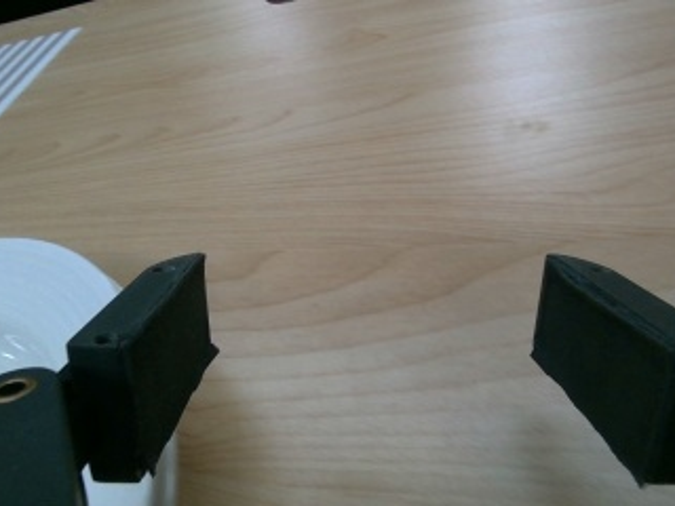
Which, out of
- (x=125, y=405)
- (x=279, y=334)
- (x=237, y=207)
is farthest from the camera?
(x=237, y=207)

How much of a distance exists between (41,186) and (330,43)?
197 mm

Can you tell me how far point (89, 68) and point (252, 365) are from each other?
32.7cm

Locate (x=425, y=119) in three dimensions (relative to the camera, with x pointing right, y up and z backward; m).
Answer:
(0.041, 0.063, -0.216)

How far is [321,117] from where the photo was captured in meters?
0.239

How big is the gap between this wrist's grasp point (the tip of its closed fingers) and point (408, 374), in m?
0.048

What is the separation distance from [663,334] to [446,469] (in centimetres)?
8.0

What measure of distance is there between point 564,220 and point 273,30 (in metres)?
0.243

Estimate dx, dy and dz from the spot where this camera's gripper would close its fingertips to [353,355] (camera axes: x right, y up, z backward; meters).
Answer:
(-0.003, -0.028, -0.041)

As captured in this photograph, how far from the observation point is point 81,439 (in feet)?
0.220

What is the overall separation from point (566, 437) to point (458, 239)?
0.244 ft

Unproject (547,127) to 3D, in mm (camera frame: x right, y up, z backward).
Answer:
(88, 53, -192)

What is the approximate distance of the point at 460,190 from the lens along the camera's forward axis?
184mm

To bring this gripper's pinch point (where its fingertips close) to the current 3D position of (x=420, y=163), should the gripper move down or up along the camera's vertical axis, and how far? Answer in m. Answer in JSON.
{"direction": "up", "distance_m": 0.045}

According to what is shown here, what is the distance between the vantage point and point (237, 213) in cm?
21.1

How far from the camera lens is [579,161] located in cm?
17.7

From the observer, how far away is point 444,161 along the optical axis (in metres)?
0.196

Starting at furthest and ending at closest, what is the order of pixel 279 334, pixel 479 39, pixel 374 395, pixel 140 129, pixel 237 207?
pixel 140 129
pixel 479 39
pixel 237 207
pixel 279 334
pixel 374 395

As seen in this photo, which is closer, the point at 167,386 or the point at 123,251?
the point at 167,386

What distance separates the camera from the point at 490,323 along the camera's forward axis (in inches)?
5.80

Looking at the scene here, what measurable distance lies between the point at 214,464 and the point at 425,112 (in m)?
0.173

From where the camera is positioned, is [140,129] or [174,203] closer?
[174,203]

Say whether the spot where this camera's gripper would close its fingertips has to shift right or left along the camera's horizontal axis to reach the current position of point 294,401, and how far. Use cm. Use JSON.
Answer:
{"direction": "left", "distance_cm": 2.2}

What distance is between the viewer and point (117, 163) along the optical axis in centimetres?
26.6

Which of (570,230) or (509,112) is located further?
(509,112)

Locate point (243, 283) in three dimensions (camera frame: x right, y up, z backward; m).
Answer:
(-0.038, -0.012, -0.185)

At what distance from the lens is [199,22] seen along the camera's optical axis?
1.190 ft
